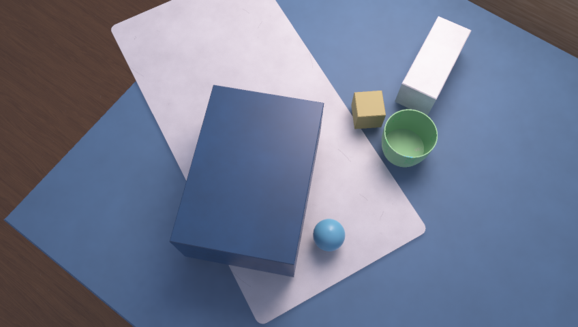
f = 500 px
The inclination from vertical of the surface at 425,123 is 3°.
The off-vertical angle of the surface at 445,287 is 90°.
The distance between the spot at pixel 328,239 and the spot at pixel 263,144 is 13.7 centimetres.
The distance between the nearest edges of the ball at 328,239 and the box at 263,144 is 1.4 centimetres.
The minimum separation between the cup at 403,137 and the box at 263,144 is 8.1 centimetres.
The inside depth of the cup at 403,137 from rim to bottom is 4.6 centimetres.
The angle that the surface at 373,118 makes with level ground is 88°.
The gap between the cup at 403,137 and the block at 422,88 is 2.5 centimetres.
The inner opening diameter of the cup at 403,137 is 6.6 centimetres.
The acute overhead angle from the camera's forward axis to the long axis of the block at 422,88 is 30°.
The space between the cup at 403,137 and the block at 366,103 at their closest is 0.7 centimetres.
